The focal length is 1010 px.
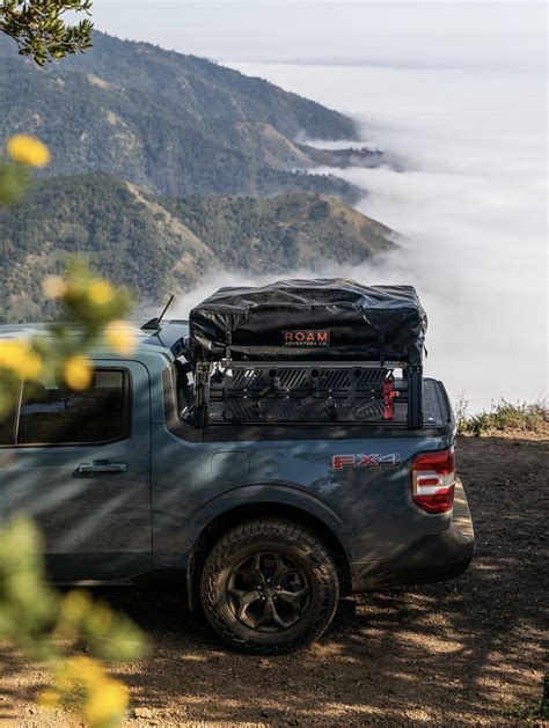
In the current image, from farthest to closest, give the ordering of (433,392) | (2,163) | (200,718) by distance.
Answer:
(433,392), (200,718), (2,163)

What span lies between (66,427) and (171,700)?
60.1 inches

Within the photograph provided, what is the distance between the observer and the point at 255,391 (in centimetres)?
540

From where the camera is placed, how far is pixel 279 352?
532 cm

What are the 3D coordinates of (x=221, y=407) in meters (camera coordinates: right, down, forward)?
(-0.29, 0.24, 5.58)

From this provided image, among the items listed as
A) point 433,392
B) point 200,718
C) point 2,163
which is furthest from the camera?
point 433,392

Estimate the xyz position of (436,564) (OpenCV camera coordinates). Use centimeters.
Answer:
(88, 109, 545)

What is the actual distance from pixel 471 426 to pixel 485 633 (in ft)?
20.1

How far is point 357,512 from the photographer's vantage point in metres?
5.38

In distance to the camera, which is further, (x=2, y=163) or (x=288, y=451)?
(x=288, y=451)

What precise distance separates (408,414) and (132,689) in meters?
2.01

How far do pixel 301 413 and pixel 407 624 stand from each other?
157 cm

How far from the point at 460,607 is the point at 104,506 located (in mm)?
2358

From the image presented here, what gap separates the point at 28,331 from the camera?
5.66 metres

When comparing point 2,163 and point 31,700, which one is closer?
point 2,163

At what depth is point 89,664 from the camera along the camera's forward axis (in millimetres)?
2488

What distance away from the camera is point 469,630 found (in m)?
5.93

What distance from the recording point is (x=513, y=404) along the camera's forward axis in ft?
44.5

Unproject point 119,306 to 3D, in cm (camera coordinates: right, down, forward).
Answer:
(-34, -13, 223)

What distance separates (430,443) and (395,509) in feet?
1.32

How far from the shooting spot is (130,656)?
250cm

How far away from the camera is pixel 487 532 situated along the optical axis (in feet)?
25.1
